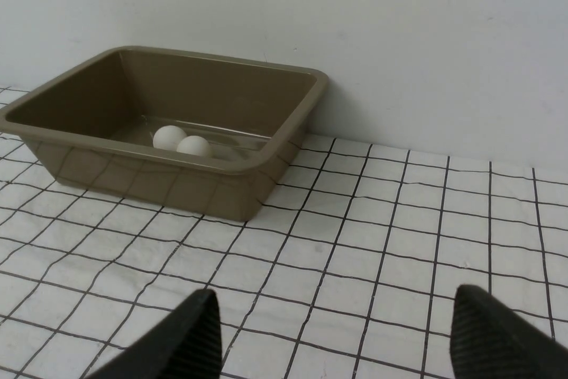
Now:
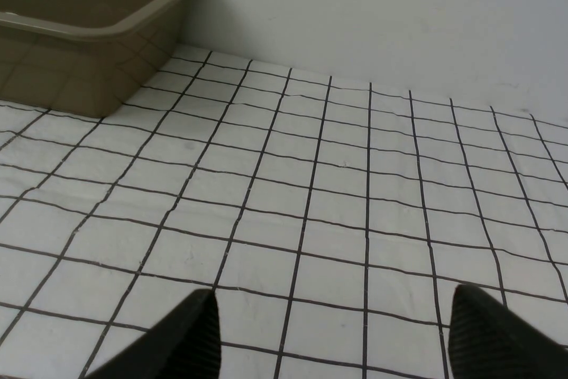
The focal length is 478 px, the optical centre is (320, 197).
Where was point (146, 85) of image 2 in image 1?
[280, 182]
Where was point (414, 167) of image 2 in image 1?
[540, 266]
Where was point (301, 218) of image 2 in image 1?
[423, 331]
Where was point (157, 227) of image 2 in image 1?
[295, 341]
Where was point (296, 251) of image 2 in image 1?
[420, 371]
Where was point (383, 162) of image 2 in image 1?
[505, 261]
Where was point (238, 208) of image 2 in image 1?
[364, 319]
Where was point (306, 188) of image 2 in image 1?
[427, 294]
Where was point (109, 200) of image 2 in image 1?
[255, 311]
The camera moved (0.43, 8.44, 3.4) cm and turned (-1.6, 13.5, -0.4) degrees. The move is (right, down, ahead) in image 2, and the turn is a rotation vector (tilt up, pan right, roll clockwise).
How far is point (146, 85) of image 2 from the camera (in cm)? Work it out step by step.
In image 1: (280, 182)
Lens distortion: small
Without the rotation = (280, 182) rotated by (1.6, -13.5, 0.4) degrees = (162, 167)
Shift in y = 167 - 85 = 82 px
Pixels from centre = 167 - 197 = -30 px
Depth = (focal length * move down - pixels from centre * move ahead) / shift = (478 * 8.44 - (-30) * 3.4) / 82 = (4034.32 - (-102)) / 82 = 4136.32 / 82 = 50.4 cm
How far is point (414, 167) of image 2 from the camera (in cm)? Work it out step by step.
In image 1: (540, 266)
Lens distortion: small
Without the rotation = (540, 266) rotated by (1.6, -13.5, 0.4) degrees = (414, 249)
Shift in y = 249 - 167 = 82 px
Pixels from centre = 249 - 197 = 52 px
Depth = (focal length * move down - pixels from centre * move ahead) / shift = (478 * 8.44 - 52 * 3.4) / 82 = (4034.32 - 176.8) / 82 = 3857.52 / 82 = 47.0 cm
